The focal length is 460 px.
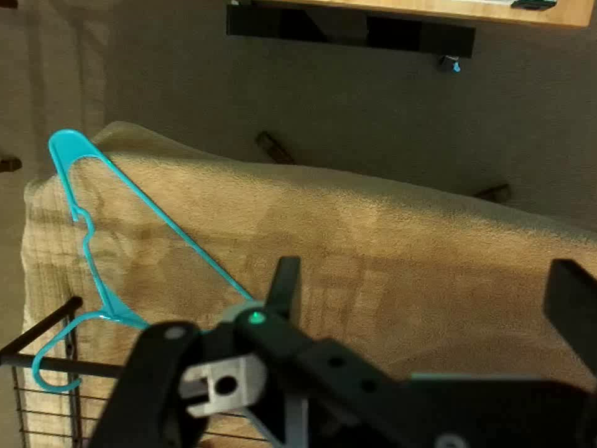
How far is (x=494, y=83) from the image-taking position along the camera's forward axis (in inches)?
48.60

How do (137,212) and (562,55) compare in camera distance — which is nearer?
(137,212)

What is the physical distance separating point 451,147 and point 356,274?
2.747ft

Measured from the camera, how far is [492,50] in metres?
1.212

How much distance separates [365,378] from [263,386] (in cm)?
4.1

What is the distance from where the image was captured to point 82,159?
2.007 feet

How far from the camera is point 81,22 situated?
54.33 inches

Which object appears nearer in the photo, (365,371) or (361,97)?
(365,371)

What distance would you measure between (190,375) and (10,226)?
70.89 inches

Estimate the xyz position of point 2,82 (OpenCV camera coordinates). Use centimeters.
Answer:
(-90.1, -43.4, 148.0)

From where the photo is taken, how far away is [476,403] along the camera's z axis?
0.282 feet

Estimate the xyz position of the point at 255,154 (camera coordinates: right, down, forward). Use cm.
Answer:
(-12.8, -21.2, 140.6)

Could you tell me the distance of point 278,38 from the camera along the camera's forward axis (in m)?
1.293

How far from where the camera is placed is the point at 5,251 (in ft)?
5.470

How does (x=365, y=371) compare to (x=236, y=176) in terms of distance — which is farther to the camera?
(x=236, y=176)

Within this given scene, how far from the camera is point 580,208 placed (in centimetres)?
129.6

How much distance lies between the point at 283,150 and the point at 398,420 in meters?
1.326

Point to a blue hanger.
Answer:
(116, 310)
